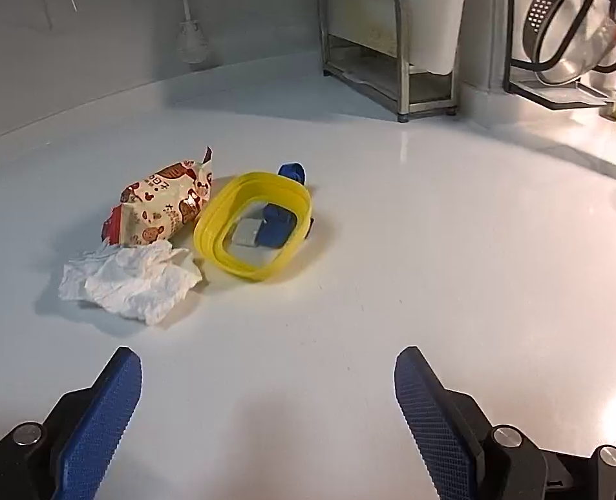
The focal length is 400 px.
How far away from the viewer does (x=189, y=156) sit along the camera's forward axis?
15.10 inches

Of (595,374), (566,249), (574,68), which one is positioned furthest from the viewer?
(574,68)

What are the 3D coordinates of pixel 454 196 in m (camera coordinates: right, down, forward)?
(0.118, -0.043, 0.303)

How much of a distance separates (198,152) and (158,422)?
290mm

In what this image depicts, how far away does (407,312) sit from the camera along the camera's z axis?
218 millimetres

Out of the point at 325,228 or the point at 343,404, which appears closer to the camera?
the point at 343,404

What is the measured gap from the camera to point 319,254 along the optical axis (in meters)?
0.26

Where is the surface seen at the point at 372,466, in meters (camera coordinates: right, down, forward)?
(0.030, 0.093, 0.152)

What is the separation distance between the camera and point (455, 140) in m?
0.38

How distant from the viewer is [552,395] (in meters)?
0.17

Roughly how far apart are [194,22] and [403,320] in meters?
0.48

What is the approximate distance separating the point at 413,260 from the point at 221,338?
12.9 centimetres

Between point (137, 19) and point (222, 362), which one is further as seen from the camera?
point (137, 19)

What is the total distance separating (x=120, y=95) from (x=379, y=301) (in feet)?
1.55

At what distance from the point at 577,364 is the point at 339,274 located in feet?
0.51

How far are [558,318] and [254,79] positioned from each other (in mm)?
507

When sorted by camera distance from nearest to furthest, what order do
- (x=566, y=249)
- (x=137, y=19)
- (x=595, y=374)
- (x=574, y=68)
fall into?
1. (x=595, y=374)
2. (x=566, y=249)
3. (x=574, y=68)
4. (x=137, y=19)

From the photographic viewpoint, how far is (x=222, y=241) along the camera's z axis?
27.1cm

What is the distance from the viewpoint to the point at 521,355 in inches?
7.41

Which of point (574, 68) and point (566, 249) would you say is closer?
point (566, 249)

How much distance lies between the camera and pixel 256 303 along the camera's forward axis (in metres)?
0.23

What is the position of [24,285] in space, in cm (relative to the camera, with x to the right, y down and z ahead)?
(-21.7, 2.7, 24.9)

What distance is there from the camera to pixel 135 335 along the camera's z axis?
213 mm
